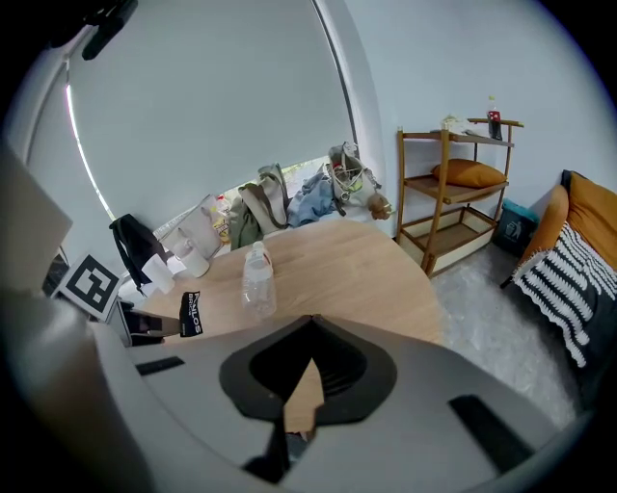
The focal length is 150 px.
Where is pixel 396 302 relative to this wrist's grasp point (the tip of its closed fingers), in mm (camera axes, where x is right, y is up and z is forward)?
(146, -42, 108)

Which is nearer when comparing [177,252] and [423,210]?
[177,252]

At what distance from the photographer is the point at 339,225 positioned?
0.441 metres

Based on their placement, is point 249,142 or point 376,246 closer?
point 376,246

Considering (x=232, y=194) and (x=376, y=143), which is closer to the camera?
(x=376, y=143)

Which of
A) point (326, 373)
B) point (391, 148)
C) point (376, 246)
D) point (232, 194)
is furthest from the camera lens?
point (232, 194)

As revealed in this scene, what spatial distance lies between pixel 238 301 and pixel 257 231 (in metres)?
0.389

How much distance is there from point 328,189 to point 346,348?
2.138ft

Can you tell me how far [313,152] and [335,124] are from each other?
18.9 cm

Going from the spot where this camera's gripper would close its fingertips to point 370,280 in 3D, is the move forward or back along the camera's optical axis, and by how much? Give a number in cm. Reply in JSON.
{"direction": "forward", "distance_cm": 15.7}

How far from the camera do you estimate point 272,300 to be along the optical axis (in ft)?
0.825

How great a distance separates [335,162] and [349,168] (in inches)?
2.98

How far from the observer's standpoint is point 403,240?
753 millimetres

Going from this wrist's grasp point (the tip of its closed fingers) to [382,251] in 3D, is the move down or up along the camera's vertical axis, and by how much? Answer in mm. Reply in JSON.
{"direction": "up", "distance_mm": 40}

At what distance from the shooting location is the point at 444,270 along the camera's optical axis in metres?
0.630

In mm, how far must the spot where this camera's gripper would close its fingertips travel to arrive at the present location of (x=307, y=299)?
169

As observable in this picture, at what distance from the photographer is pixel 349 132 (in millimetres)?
643

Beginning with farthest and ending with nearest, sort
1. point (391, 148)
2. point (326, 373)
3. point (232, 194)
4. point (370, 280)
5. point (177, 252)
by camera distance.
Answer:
point (232, 194) → point (391, 148) → point (177, 252) → point (370, 280) → point (326, 373)

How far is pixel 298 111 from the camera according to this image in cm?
54.3

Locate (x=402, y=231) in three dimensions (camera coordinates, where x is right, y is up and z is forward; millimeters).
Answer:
(501, 82, 742)

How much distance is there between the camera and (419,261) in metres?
0.642

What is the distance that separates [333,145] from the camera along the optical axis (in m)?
0.670

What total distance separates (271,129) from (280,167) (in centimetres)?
19.2

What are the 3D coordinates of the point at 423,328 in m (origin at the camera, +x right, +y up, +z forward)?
(0.165, -0.123, 0.169)

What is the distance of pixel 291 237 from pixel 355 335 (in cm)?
40.8

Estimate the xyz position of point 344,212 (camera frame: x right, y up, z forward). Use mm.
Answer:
(138, 149, 621)

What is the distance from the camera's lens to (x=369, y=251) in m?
0.322
